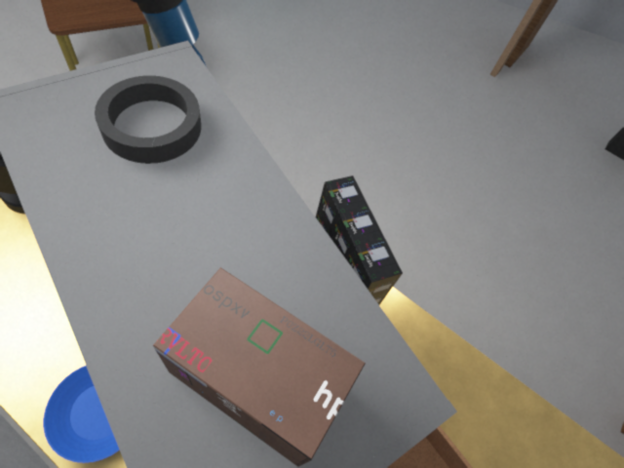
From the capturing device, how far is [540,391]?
5.555ft

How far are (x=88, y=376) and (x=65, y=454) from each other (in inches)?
4.98

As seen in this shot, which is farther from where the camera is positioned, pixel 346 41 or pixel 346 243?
pixel 346 41

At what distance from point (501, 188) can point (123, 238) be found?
214.6 centimetres

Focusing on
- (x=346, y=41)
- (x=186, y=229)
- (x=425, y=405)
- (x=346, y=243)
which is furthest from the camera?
(x=346, y=41)

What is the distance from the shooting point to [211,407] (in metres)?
0.330

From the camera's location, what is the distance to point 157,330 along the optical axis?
1.162 ft

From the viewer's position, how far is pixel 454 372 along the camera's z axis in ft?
2.933

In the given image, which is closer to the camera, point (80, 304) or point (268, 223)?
point (80, 304)

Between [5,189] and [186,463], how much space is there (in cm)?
81.8

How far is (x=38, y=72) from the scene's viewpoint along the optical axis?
7.158 feet

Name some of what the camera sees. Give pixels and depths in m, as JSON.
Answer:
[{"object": "box", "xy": [259, 366], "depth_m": 0.278}]

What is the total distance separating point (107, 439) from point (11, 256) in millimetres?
429

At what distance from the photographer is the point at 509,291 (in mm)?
1905

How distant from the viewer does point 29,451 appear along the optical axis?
4.350 ft

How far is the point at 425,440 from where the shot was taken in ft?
2.682

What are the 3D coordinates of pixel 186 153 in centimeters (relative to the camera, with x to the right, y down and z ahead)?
(-12.9, -8.3, 44.9)

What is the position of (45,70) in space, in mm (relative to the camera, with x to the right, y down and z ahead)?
(-1339, -820, 2195)
